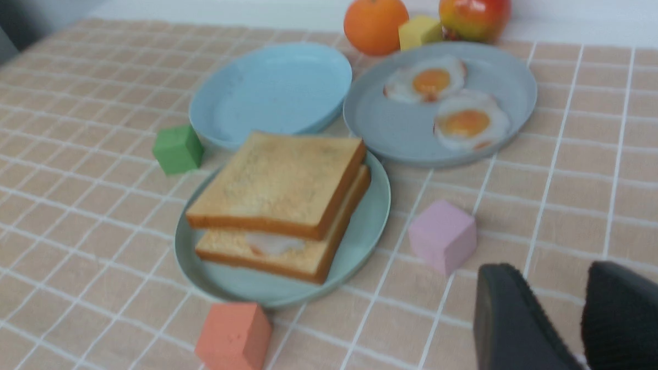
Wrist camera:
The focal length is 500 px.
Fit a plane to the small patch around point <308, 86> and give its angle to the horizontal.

roughly 1 degree

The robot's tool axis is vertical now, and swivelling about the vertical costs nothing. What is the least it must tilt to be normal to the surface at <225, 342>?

roughly 1 degree

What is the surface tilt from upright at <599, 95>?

roughly 90 degrees

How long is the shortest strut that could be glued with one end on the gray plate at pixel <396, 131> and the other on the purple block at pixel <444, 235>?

roughly 2.5 inches

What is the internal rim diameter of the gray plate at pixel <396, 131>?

roughly 6.8 inches

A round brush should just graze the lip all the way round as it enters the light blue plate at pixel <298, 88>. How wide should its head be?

roughly 6.8 inches

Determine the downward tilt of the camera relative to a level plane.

roughly 44 degrees

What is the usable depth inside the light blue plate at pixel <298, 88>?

roughly 0.6 inches

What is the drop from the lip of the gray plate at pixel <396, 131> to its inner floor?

roughly 0.7 inches

